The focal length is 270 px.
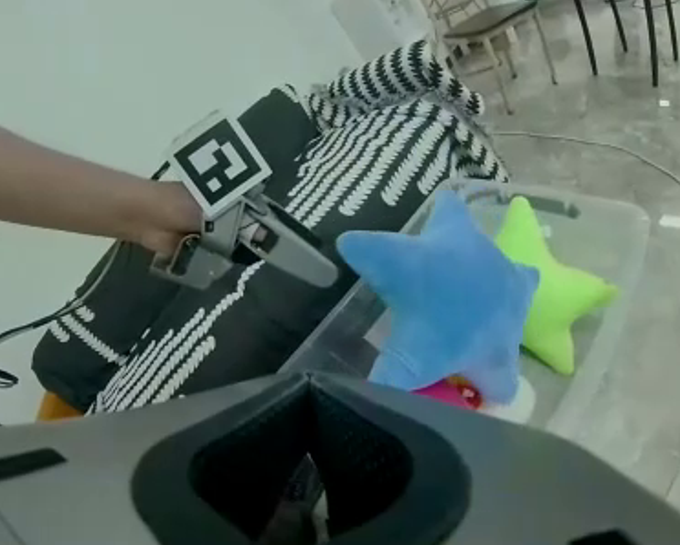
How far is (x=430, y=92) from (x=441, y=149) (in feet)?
0.584

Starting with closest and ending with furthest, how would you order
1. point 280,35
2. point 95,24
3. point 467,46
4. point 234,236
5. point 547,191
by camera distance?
point 234,236, point 547,191, point 95,24, point 280,35, point 467,46

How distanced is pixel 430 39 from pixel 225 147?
165.4 centimetres

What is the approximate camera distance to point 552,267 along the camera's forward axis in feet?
1.564

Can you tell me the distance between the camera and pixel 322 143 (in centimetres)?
96.9

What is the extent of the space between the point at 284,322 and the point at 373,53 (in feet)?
4.797

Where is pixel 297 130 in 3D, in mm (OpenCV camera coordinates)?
(-173, -592, 1065)

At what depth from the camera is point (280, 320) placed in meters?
0.564

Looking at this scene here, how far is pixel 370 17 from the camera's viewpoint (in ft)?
3.480

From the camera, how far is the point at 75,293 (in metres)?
0.762

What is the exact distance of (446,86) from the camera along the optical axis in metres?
0.670

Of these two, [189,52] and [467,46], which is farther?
[467,46]

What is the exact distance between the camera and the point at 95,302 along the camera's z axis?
2.545ft

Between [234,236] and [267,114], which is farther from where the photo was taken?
[267,114]

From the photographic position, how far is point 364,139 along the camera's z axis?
2.553 feet

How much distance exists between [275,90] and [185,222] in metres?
1.104

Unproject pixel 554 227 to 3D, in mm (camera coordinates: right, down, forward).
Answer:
(427, -79, 484)

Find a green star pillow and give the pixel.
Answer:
(554, 293)
